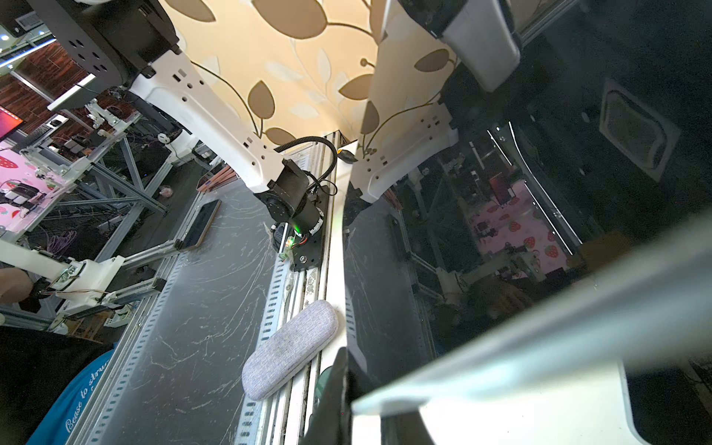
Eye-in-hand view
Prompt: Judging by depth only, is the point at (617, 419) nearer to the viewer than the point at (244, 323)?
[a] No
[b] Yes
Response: [b]

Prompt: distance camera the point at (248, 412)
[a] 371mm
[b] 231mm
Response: [a]

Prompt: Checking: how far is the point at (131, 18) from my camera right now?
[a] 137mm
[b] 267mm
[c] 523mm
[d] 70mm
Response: [b]

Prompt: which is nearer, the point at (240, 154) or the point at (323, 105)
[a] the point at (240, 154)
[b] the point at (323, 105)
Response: [a]

